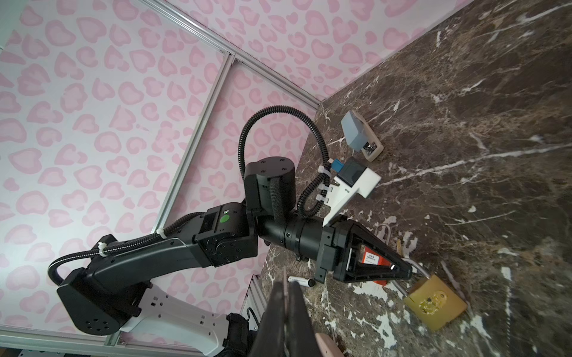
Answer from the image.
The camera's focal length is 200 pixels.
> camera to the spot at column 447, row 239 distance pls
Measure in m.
Roughly 0.254 meters
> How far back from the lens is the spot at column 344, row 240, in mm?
Roughly 229 millimeters
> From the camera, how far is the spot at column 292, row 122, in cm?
Roughly 87.2 centimeters
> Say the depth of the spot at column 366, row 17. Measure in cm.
Roughly 48.3 centimeters
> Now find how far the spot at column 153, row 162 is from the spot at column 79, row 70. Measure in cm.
Roughly 33.3 centimeters
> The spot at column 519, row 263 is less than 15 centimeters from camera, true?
No
